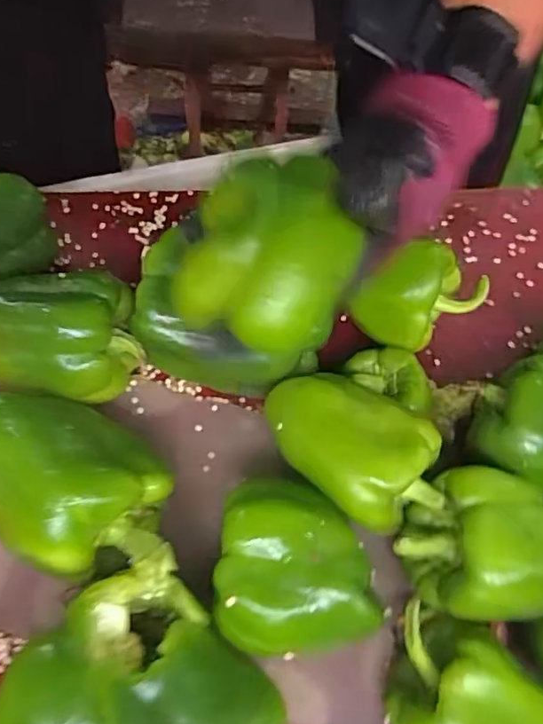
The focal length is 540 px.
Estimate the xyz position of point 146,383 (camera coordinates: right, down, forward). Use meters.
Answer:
(-0.089, 0.016, 0.382)

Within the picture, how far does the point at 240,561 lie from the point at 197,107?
795 mm

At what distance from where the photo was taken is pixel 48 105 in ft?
1.795

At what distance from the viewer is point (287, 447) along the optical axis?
302 mm

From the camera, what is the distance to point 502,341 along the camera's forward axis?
42.6 cm

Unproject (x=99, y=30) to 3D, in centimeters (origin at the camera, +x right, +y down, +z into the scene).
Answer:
(-17.8, -33.9, 57.5)

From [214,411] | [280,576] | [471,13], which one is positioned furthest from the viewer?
[214,411]

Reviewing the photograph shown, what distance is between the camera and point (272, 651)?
0.873ft

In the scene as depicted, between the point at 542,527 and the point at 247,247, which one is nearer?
the point at 247,247

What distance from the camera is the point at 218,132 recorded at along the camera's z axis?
1.000 metres

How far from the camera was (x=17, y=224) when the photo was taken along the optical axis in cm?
37.7

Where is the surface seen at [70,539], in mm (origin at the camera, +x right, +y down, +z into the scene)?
(-101, 90, 264)

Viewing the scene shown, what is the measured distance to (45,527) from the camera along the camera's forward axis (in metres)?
0.260

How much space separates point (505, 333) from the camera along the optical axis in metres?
0.429

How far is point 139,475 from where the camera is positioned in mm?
289

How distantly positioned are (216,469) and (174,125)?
841mm

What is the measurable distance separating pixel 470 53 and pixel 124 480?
28.1 cm

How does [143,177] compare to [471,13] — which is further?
[143,177]

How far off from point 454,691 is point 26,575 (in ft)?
0.799

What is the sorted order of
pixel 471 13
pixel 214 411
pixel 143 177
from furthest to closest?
pixel 143 177
pixel 214 411
pixel 471 13

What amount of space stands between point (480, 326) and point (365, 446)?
19.8 centimetres

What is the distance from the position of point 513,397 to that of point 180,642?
0.230 meters
